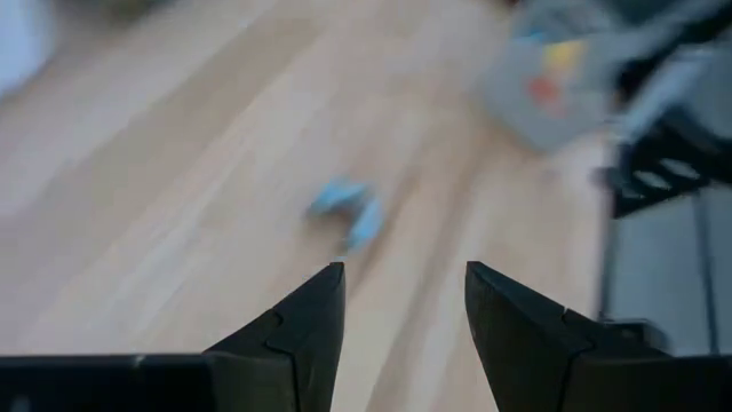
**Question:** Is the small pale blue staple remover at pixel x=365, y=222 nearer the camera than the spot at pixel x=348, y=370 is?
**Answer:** No

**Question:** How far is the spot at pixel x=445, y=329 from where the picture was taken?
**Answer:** 29.6 centimetres

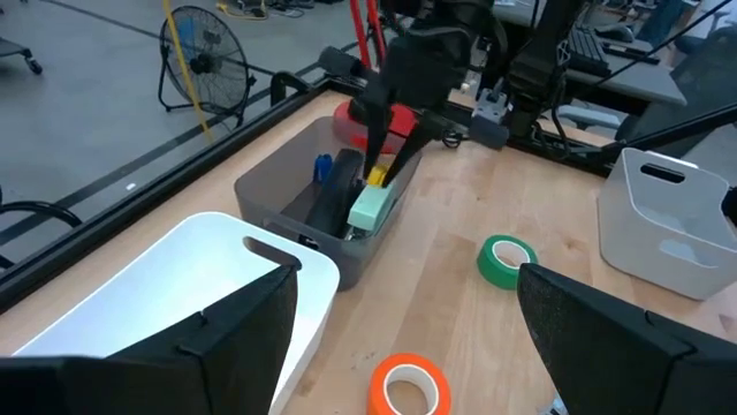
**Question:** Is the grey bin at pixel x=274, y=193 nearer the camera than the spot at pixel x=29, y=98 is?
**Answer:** Yes

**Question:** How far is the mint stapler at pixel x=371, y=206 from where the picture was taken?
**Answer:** 38.1 centimetres

